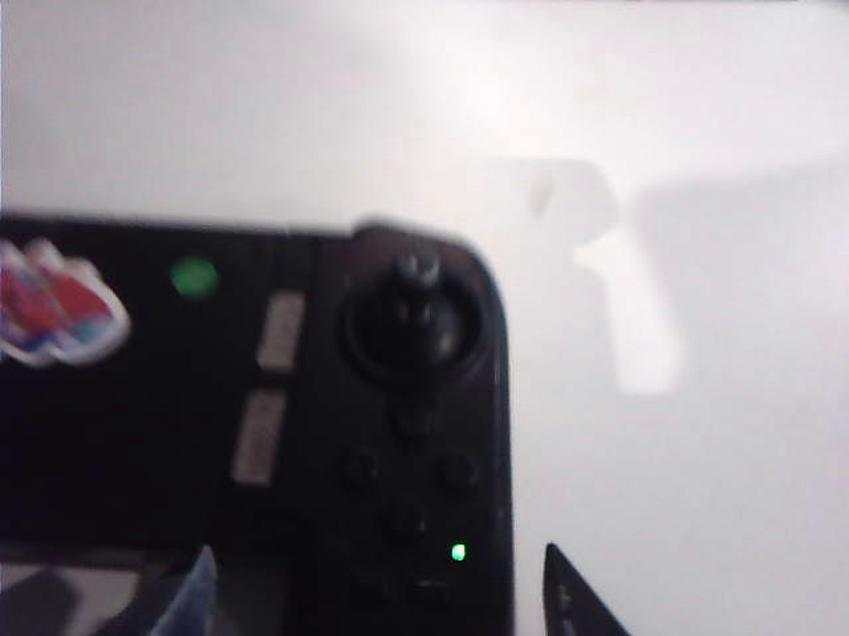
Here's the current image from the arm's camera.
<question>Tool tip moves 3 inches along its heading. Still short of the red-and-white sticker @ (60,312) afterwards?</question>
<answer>No.</answer>
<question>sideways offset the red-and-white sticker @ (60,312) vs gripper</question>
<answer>Left by 7.7 centimetres.</answer>
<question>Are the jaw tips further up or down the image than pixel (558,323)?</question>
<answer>Down.</answer>
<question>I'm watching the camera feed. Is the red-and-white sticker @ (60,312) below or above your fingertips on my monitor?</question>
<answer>Above.</answer>
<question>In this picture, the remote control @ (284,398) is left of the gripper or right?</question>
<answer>Left.</answer>
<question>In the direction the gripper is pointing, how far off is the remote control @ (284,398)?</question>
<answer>Around 3.6 centimetres.</answer>
